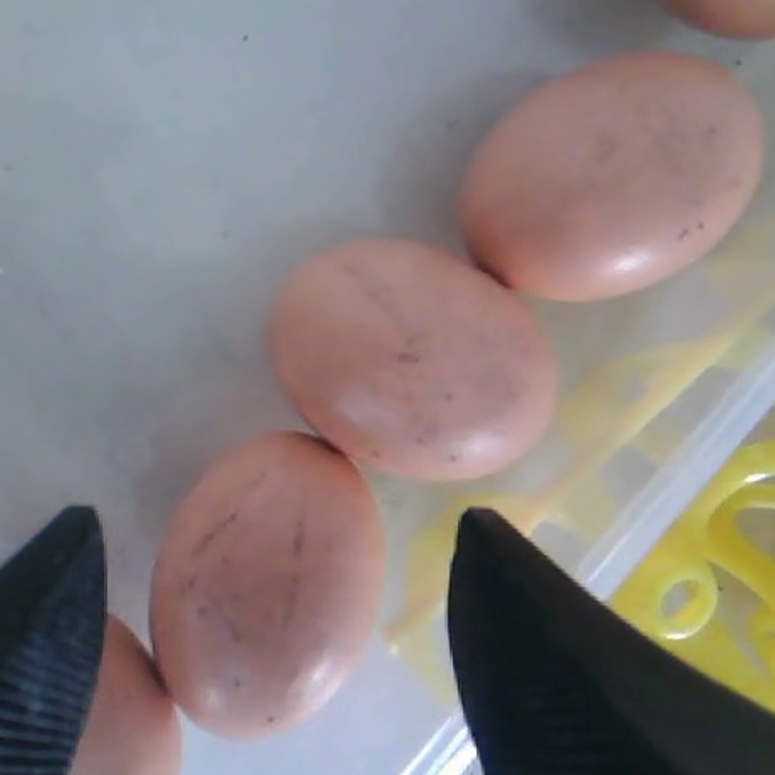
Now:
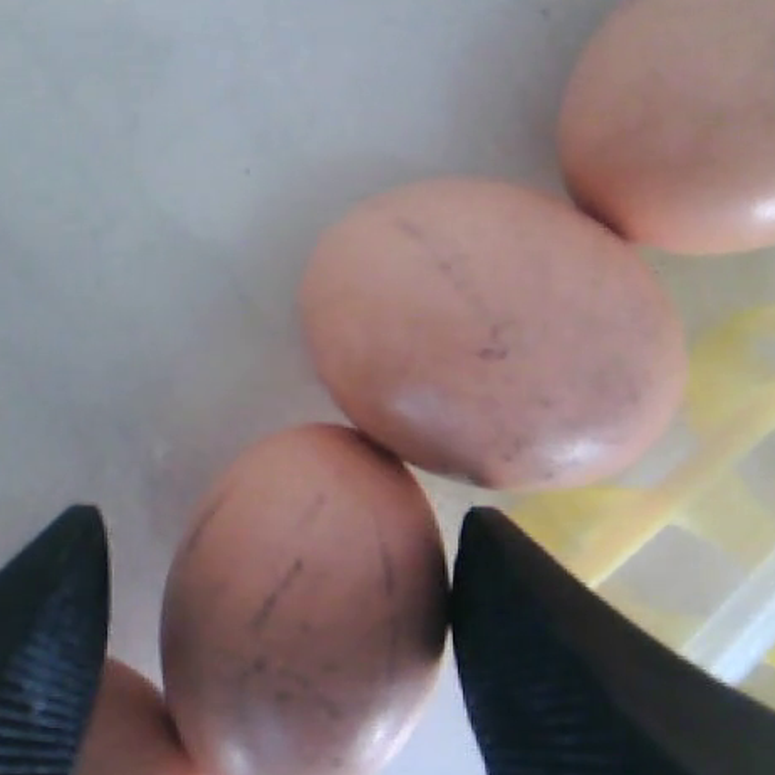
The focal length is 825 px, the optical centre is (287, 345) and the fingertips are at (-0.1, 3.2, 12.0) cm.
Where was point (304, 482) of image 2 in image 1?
[273, 477]
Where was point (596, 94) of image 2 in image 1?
[483, 181]
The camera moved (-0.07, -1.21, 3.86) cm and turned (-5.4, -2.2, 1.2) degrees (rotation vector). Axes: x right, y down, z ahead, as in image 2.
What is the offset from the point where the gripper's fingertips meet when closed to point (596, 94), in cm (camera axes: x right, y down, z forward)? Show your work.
Match in image 1: (483, 181)
Lens distortion: small
With the camera's turn undone = (483, 181) rotated by (5.4, 2.2, -1.2) degrees = (518, 92)
Parallax in x = 518 − 596 = -78 px
Pixels from centre = 518 − 287 = 231 px
Depth = (focal length × move right − pixels from centre × move ahead) ÷ parallax = (825 × (-0.07) − 231 × 3.86) ÷ (-78) = (-57.75 − 891.66) ÷ (-78) = -949.41 ÷ (-78) = 12.2 cm
Right of the camera = (x − centre x) × depth ÷ focal length = (596 − 287) × 12.2 ÷ 825 = 4.6 cm
Down from the camera = (y − centre y) × depth ÷ focal length = (94 − 345) × 12.2 ÷ 825 = -3.7 cm
From the fingertips = (right, down, depth) − fingertips = (4.6, -3.7, 12.2) − (-0.1, 3.2, 12.0) = (4.7, -6.9, 0.2) cm
Between the fingers? no
